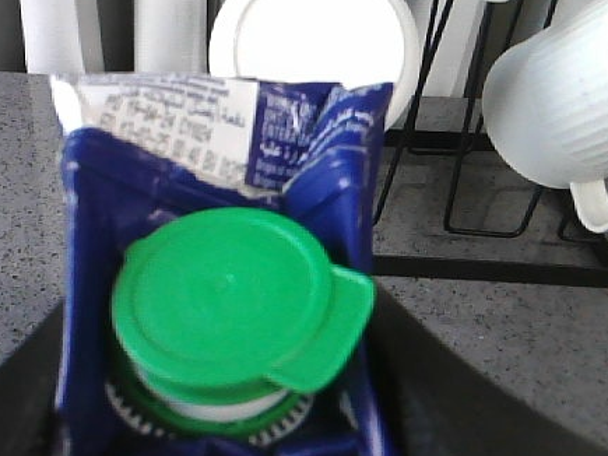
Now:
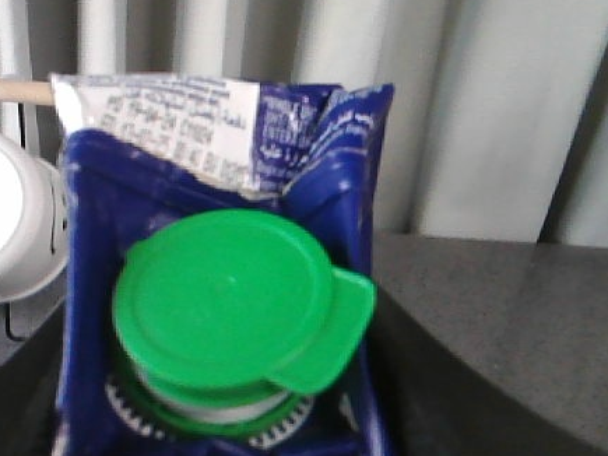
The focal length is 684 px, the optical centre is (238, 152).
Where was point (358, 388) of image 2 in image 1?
on the gripper
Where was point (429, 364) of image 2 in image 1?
on the gripper
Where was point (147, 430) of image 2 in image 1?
moved
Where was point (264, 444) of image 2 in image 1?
moved
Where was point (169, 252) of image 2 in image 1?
moved
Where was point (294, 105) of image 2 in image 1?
moved
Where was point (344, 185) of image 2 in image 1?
moved
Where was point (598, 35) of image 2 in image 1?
out of view
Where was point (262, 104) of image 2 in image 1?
moved
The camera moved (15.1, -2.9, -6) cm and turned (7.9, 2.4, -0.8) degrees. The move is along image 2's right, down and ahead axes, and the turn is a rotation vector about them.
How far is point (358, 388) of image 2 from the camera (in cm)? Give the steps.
In image 1: it moves with the camera, so can't triangulate
Estimated depth: about 9.1 cm
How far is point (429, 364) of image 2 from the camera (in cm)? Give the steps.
In image 1: it moves with the camera, so can't triangulate
Estimated depth: about 8.6 cm
